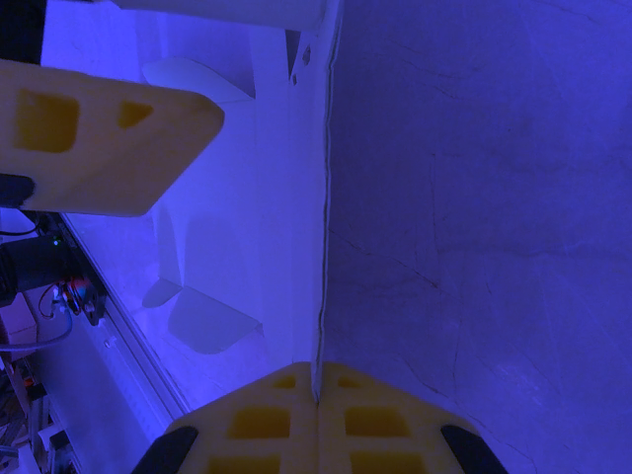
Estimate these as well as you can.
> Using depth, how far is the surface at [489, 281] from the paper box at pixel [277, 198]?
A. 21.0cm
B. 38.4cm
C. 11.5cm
C. 11.5cm
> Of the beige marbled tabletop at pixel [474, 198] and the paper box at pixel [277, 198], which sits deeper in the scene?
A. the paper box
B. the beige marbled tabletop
A. the paper box
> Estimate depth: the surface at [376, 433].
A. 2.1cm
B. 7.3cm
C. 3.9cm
B. 7.3cm
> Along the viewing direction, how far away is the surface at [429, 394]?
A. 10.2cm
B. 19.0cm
B. 19.0cm
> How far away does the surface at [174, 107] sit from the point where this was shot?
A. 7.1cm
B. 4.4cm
A. 7.1cm
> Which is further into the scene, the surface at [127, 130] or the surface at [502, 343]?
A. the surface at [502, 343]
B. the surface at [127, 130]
A. the surface at [502, 343]
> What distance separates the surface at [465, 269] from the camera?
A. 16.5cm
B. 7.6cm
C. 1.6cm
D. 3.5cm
A. 16.5cm
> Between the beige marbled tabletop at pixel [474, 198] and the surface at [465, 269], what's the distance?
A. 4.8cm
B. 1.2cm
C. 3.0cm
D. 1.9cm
C. 3.0cm
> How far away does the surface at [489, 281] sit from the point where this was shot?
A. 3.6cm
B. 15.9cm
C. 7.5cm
B. 15.9cm
